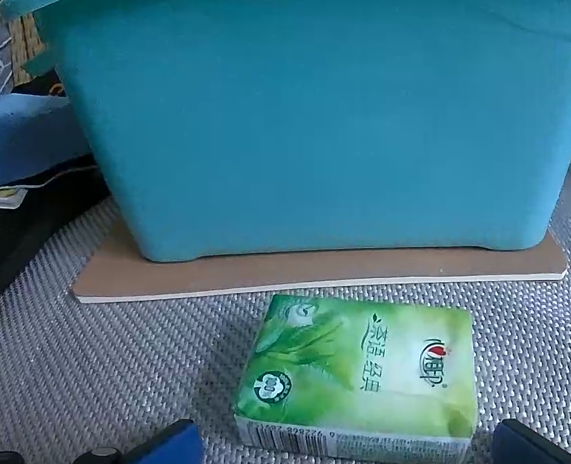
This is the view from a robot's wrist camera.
the point at [332, 320] observed depth: 0.148 metres
the point at [103, 463]/the point at [240, 202] farther from lens: the point at [240, 202]
the point at [396, 319] camera range: 0.146 metres
lens-to-point at [265, 40] distance: 0.147 metres
depth of the point at [327, 227]: 0.203 metres
camera range to the point at [377, 233]: 0.202 metres
Euclidean distance the point at [265, 40] to the point at [103, 463]: 0.135 metres
